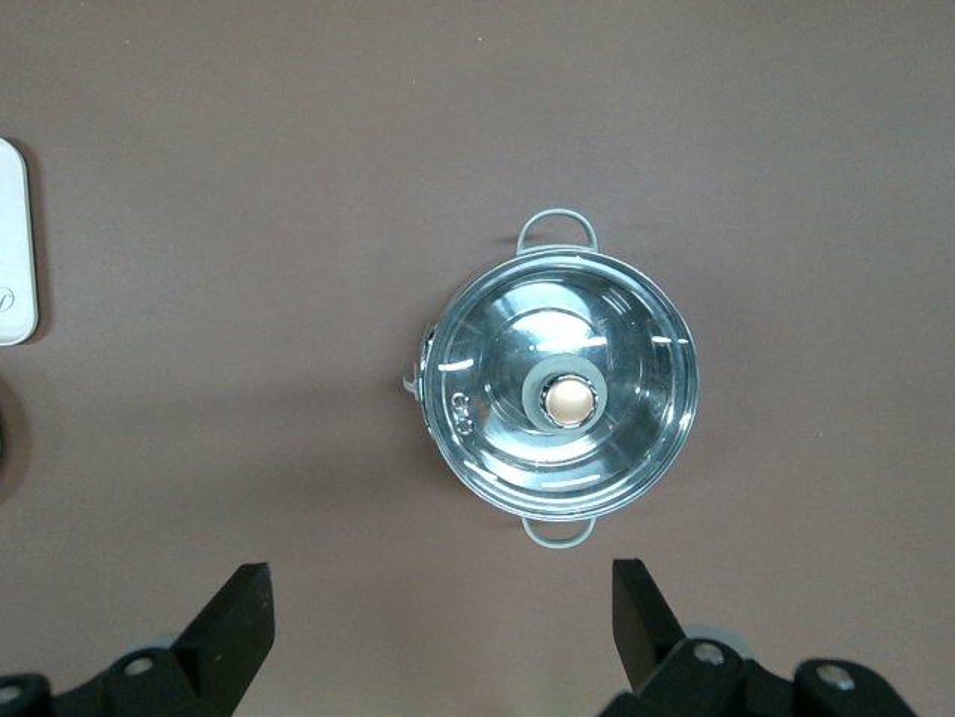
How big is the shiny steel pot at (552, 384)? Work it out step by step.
Real size ≈ 24.4 cm
Edges: (463, 482), (656, 286)
Apparent size = √((656 - 463)² + (482 - 286)²) = 275 px
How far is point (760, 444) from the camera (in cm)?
64.4
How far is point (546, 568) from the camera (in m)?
0.662
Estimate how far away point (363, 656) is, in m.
0.675
